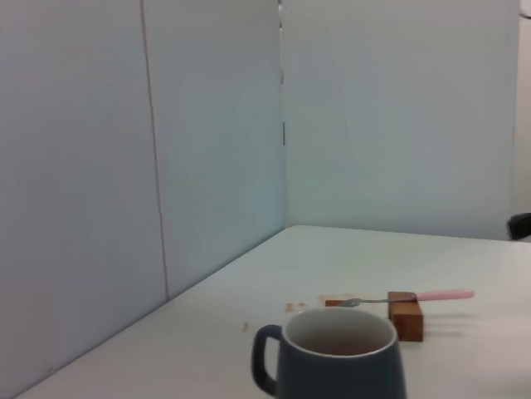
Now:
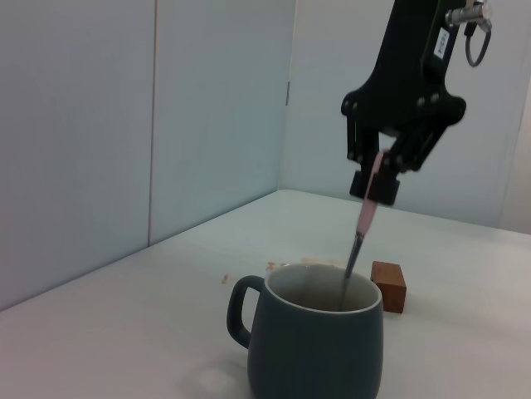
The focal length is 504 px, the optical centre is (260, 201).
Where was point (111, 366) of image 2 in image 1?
out of view
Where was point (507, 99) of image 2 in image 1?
[497, 114]
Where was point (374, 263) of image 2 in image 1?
[389, 293]
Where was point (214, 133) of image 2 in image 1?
[218, 182]
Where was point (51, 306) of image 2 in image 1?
[80, 375]
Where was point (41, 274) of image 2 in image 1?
[68, 345]
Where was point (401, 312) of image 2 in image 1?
[421, 340]
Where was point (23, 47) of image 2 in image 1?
[32, 134]
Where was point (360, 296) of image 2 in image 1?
[376, 336]
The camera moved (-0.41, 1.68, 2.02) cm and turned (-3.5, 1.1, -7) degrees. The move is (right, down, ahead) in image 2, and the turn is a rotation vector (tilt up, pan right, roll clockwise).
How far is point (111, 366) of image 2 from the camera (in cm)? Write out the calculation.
In image 1: out of view, so can't triangulate
Depth by eye ~ 39.4 cm
